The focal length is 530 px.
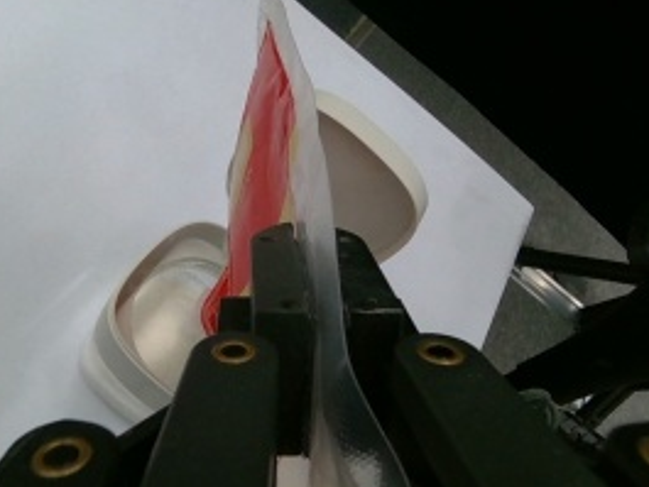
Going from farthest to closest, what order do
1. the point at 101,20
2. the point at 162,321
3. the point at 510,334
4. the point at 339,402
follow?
1. the point at 510,334
2. the point at 101,20
3. the point at 162,321
4. the point at 339,402

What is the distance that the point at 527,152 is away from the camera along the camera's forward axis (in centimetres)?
129.3

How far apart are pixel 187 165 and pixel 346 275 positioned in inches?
11.03

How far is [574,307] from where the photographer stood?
4.935 feet

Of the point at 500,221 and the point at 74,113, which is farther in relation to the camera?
the point at 500,221

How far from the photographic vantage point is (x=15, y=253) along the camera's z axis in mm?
278

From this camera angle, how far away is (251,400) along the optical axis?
0.065m

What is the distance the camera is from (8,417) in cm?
24.6

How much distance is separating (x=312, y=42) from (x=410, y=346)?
16.67 inches

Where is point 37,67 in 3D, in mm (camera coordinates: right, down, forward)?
(-186, -115, 326)

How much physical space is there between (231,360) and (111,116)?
0.312m

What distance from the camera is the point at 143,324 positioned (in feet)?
0.733

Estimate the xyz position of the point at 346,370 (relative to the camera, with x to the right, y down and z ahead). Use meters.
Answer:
(0.003, 0.019, 0.081)

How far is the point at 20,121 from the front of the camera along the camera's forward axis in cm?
30.7

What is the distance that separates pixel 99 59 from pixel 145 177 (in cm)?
9.3

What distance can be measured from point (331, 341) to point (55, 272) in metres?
0.252

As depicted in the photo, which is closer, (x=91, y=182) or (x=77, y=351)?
(x=77, y=351)

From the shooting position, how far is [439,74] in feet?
4.360

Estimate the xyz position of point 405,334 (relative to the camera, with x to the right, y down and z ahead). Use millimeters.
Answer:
(13, 15, 88)

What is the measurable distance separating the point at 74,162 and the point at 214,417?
0.299 meters

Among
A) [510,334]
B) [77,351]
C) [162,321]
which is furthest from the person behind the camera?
[510,334]

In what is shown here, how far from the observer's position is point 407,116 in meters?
0.480

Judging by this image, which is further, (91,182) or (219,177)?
(219,177)
